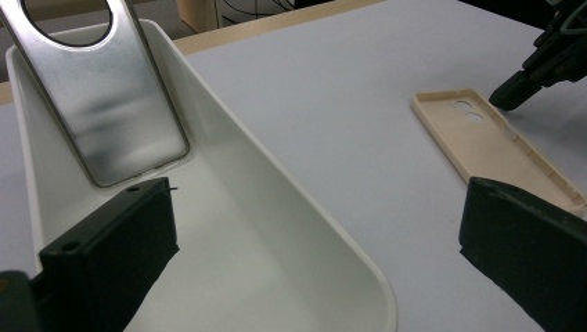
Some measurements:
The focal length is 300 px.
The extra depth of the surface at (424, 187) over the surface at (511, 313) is 6.9 cm.
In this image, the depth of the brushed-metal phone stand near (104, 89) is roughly 22.6 cm.
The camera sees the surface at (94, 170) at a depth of 22.9 cm.
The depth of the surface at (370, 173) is 26.5 cm.
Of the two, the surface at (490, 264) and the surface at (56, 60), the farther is the surface at (56, 60).
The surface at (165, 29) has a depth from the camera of 192.8 cm.
